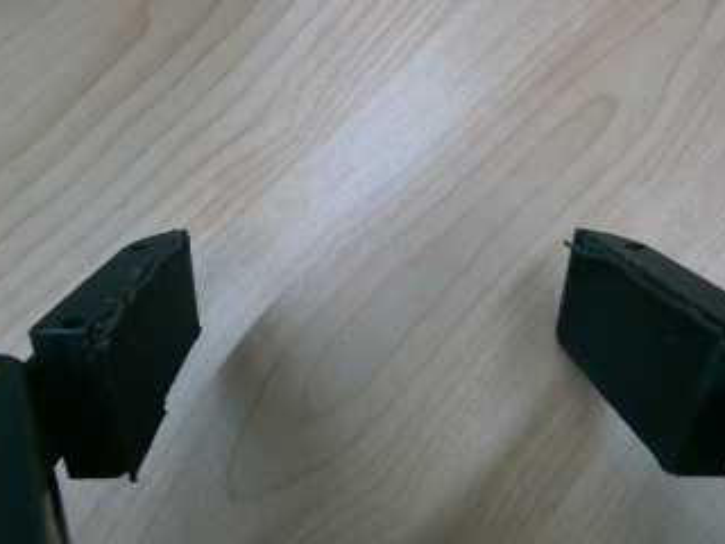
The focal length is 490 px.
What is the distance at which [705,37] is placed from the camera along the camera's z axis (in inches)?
4.99

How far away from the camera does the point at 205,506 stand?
9.8 centimetres

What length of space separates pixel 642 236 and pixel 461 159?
4.4 centimetres

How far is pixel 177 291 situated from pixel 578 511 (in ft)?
0.27

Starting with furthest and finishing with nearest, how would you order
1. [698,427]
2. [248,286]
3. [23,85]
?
[23,85] > [248,286] > [698,427]

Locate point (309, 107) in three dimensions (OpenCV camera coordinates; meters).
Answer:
(-0.014, -0.044, 0.131)

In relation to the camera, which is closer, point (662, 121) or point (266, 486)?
point (266, 486)

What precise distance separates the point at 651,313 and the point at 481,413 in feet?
0.13

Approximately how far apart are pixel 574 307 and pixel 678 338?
22 millimetres

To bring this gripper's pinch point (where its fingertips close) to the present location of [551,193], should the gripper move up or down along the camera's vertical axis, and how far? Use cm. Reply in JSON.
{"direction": "up", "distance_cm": 2.0}

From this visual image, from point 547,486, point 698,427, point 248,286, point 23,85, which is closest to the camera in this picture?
point 698,427

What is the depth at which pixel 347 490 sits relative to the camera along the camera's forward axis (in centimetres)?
9.7

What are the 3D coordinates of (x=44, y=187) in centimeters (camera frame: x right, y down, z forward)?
(-8.7, -2.3, 13.0)

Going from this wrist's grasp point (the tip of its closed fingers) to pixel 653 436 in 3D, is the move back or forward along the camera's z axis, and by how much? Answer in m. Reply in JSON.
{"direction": "back", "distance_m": 0.038}

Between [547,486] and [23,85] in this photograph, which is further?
[23,85]

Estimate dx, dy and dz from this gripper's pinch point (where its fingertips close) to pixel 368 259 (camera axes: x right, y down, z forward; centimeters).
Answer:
(-0.5, -0.5, 0.2)

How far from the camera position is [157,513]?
9.8 centimetres

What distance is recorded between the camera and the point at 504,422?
0.10 m

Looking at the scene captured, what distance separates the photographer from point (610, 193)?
11.4 centimetres

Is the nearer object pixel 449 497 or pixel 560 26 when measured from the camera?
pixel 449 497

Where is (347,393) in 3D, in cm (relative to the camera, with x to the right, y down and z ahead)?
(-0.3, 2.6, 10.4)

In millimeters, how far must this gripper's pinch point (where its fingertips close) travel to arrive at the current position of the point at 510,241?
29

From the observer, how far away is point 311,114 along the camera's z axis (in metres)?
0.13

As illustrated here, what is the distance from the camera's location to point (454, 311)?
0.353 feet

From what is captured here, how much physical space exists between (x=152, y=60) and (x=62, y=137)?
0.03 metres

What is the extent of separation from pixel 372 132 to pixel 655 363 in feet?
0.27

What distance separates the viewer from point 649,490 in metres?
0.09
